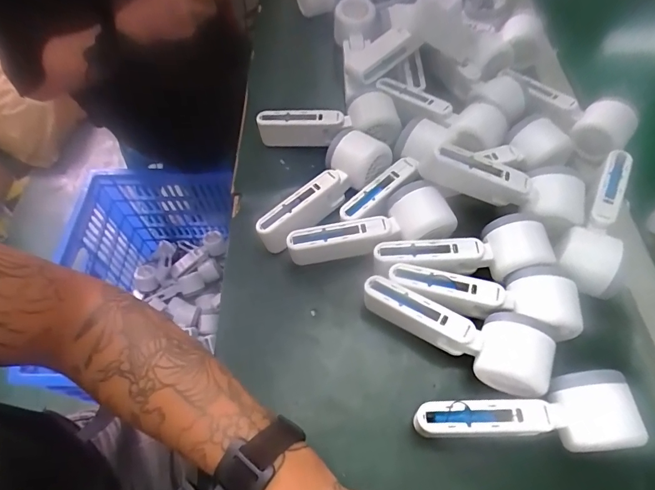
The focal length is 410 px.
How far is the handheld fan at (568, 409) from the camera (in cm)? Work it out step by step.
Opposite edges: (418, 433), (637, 405)
Real span: about 17.2 cm
Span in the image = sqrt((637 - 418)^2 + (433 - 405)^2) = 221 px
Depth = focal length * real span / span in the image = 410 * 17.2 / 221 = 31.9 cm
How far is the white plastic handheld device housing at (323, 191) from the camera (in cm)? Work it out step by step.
Opposite edges: (258, 236), (378, 140)
Real span: about 16.1 cm
Span in the image = sqrt((378 - 258)^2 + (236 - 140)^2) = 154 px
Depth = focal length * real span / span in the image = 410 * 16.1 / 154 = 42.9 cm
